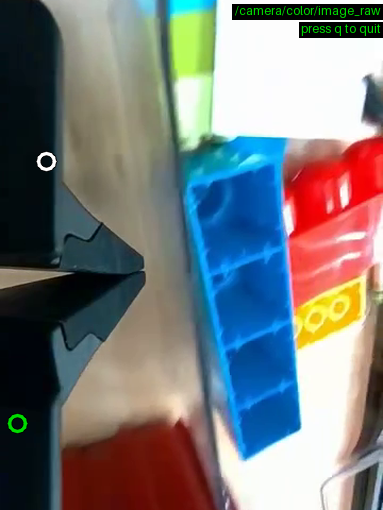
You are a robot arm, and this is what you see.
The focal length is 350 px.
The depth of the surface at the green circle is 36 millimetres.
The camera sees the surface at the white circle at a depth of 34 millimetres.
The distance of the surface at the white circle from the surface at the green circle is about 27 millimetres.
